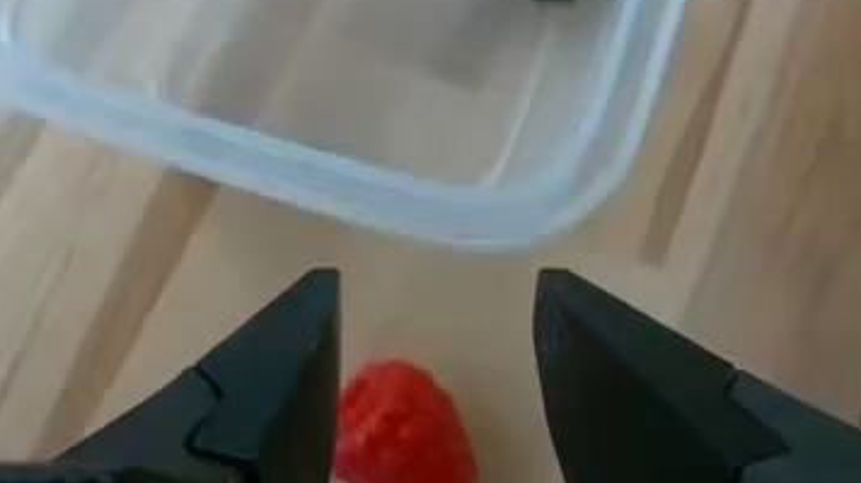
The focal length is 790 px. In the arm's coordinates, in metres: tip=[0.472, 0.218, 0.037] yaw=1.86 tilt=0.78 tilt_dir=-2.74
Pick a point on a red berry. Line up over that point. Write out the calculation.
Red berry: at (400, 435)
Spot straight below the gripper: (460, 366)
Error right in the picture: about -0.010 m
Error up in the picture: about -0.014 m
Picture right, in the arm's axes = (cos(yaw), sin(yaw)) = (cos(1.86), sin(1.86)) = (-0.285, 0.958)
Picture up, in the arm's axes = (-sin(yaw), cos(yaw)) = (-0.958, -0.285)
Move = error right * picture right + error up * picture up = -0.010 * (-0.285, 0.958) + (-0.014) * (-0.958, -0.285) = (0.016, -0.006) m
Goal = tip + move = (0.472, 0.218) + (0.016, -0.006) = (0.488, 0.212) m
Length of the move = sqrt(0.016^2 + (-0.006)^2) = 0.017 m
Lined up to begin with (within 0.02 m)? 0.017 < 0.02, so yes
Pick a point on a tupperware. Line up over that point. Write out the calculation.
Tupperware: at (305, 179)
Spot straight below the gripper: (460, 366)
Error right in the picture: about -0.031 m
Error up in the picture: about 0.039 m
Picture right, in the arm's axes = (cos(yaw), sin(yaw)) = (cos(1.86), sin(1.86)) = (-0.285, 0.958)
Picture up, in the arm's axes = (-sin(yaw), cos(yaw)) = (-0.958, -0.285)
Move = error right * picture right + error up * picture up = -0.031 * (-0.285, 0.958) + 0.039 * (-0.958, -0.285) = (-0.029, -0.041) m
Goal = tip + move = (0.472, 0.218) + (-0.029, -0.041) = (0.443, 0.177) m
Length of the move = sqrt((-0.029)^2 + (-0.041)^2) = 0.050 m
Lined up to begin with (within 0.02 m)? 0.050 >= 0.02, so no
